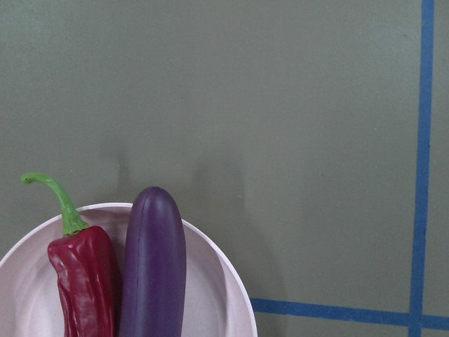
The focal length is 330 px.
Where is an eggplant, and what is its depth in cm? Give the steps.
Pixel: (155, 269)
Edges: (125, 260), (186, 265)
Size in the image = sqrt((186 - 125)**2 + (265 - 260)**2) = 61 px
True size ~ 3.9 cm
Depth = focal length * true size / size in the image = 330 * 3.9 / 61 = 21.1 cm
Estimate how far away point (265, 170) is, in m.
0.262
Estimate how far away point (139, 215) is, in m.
0.204
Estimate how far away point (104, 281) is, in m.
0.216
